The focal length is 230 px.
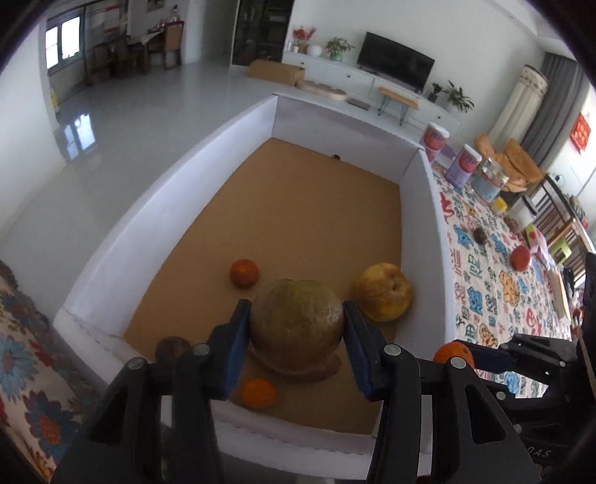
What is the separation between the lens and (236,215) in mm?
303

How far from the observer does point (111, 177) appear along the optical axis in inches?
40.29

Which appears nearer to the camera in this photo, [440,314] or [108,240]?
[108,240]

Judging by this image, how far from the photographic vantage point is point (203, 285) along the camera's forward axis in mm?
238

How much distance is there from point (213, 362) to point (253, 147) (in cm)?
38.3

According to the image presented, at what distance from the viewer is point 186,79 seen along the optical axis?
7.027 feet

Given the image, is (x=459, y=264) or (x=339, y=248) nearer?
(x=339, y=248)

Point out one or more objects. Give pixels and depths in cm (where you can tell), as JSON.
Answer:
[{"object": "yellow apple", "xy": [384, 292], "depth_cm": 21.8}, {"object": "flowered cloth", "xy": [26, 372]}, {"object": "jar", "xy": [490, 179]}, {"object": "round green-brown melon", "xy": [296, 326], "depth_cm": 8.8}, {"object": "dark fruit", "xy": [479, 235], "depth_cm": 38.9}, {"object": "red fruit", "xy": [520, 258]}]

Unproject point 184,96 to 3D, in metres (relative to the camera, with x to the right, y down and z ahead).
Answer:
(-1.118, -1.525, 1.778)

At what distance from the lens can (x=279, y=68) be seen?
2.104m

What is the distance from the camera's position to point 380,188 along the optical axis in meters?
0.404

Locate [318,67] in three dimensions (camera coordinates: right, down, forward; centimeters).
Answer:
(29.2, -219.3, 218.2)

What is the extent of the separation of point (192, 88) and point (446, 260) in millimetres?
2797

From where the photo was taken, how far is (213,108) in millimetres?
1647

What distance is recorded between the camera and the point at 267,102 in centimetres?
33.8

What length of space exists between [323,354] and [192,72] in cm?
372.4

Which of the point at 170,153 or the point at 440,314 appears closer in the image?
the point at 440,314

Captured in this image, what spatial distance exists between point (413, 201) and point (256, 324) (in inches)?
13.04
